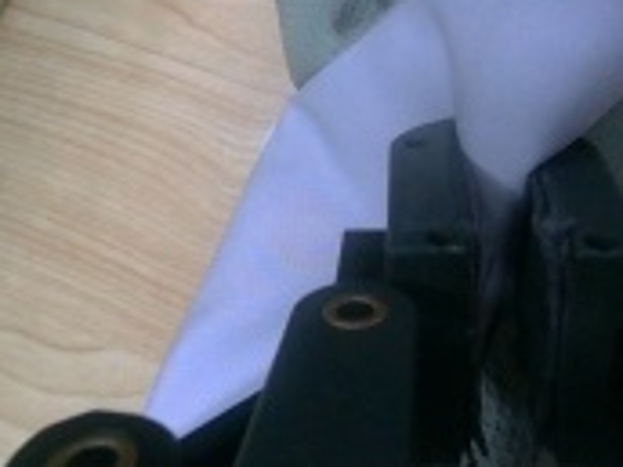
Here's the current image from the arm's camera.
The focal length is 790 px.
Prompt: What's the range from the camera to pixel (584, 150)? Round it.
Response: approximately 9cm

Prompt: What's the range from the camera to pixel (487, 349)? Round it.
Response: approximately 9cm

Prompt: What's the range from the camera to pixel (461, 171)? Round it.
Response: approximately 9cm

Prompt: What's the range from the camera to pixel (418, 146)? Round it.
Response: approximately 9cm

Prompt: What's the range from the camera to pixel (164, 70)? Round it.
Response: approximately 22cm

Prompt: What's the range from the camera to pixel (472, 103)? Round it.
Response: approximately 9cm

